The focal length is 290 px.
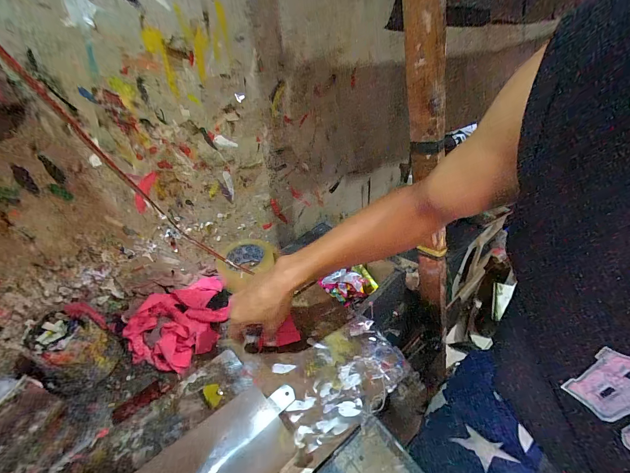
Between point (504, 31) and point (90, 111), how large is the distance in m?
0.54

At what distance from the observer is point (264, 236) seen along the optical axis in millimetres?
656

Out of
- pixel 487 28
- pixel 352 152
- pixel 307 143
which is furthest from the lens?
pixel 352 152

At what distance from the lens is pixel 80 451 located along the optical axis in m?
0.38

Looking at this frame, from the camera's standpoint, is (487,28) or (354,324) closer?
(487,28)

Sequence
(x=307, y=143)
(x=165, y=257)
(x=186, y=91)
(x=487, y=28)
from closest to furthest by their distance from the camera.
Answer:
(x=487, y=28) → (x=186, y=91) → (x=165, y=257) → (x=307, y=143)

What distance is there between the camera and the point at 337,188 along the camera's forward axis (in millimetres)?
764

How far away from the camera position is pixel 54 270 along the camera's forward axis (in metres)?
0.43

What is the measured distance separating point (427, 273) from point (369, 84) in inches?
16.10

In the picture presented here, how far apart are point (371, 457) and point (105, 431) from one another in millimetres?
360

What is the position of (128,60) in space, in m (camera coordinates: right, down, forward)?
(-0.239, -0.225, 0.368)

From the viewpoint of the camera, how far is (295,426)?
1.255 ft

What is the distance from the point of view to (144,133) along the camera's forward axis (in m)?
0.42

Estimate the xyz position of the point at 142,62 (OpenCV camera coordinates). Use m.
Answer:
(-0.226, -0.228, 0.377)

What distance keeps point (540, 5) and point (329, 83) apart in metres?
0.34

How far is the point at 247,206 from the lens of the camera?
0.60m

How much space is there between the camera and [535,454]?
0.34 metres

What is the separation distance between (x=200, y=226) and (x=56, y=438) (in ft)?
1.16

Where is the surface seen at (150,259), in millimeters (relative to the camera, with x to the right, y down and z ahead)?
(-291, 40, 509)

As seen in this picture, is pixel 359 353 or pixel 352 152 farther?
pixel 352 152

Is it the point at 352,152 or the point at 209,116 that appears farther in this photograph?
the point at 352,152

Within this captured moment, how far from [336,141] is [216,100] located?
308 millimetres

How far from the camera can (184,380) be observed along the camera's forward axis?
0.43 metres
